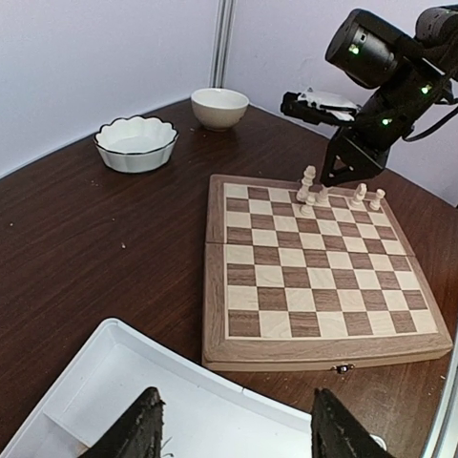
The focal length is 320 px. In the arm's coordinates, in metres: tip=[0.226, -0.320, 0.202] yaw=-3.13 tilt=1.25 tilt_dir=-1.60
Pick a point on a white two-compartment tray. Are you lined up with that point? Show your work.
White two-compartment tray: pixel (217, 419)
Spot straight below the gripper: below the image
Offset right in the image ≈ 0.005 m
Offset up in the image ≈ 0.044 m
Image right, in the arm's axes = (cos(yaw), sin(yaw)) = (cos(-3.13), sin(-3.13)) = (-1.000, -0.012)
Image up, in the arm's axes = (-sin(yaw), cos(yaw)) = (0.012, -1.000)
Move = offset right × image right + offset up × image up = 0.005 × (-1.000, -0.012) + 0.044 × (0.012, -1.000) = (-0.004, -0.044) m
Goal = tip + move = (0.226, -0.320) + (-0.004, -0.044) = (0.222, -0.364) m
Distance to move = √((-0.004)² + (-0.044)²) = 0.044 m
Lined up (within 0.02 m)? 0.044 ≥ 0.02, so no
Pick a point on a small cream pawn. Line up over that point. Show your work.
Small cream pawn: pixel (375, 204)
Spot straight below the gripper: below the image
Offset right in the image ≈ 0.230 m
Offset up in the image ≈ 0.345 m
Image right, in the arm's axes = (cos(yaw), sin(yaw)) = (cos(-3.13), sin(-3.13)) = (-1.000, -0.012)
Image up, in the arm's axes = (-sin(yaw), cos(yaw)) = (0.012, -1.000)
Move = offset right × image right + offset up × image up = 0.230 × (-1.000, -0.012) + 0.345 × (0.012, -1.000) = (-0.226, -0.348) m
Goal = tip + move = (0.226, -0.320) + (-0.226, -0.348) = (0.000, -0.668) m
Distance to move = √((-0.226)² + (-0.348)²) = 0.415 m
Already lined up (within 0.02 m)? 0.415 ≥ 0.02, so no
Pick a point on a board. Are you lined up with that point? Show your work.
Board: pixel (322, 290)
Spot straight below the gripper: below the image
Offset right in the image ≈ 0.113 m
Offset up in the image ≈ 0.180 m
Image right, in the arm's axes = (cos(yaw), sin(yaw)) = (cos(-3.13), sin(-3.13)) = (-1.000, -0.012)
Image up, in the arm's axes = (-sin(yaw), cos(yaw)) = (0.012, -1.000)
Move = offset right × image right + offset up × image up = 0.113 × (-1.000, -0.012) + 0.180 × (0.012, -1.000) = (-0.111, -0.181) m
Goal = tip + move = (0.226, -0.320) + (-0.111, -0.181) = (0.115, -0.501) m
Distance to move = √((-0.111)² + (-0.181)²) = 0.212 m
Lined up (within 0.02 m)? 0.212 ≥ 0.02, so no
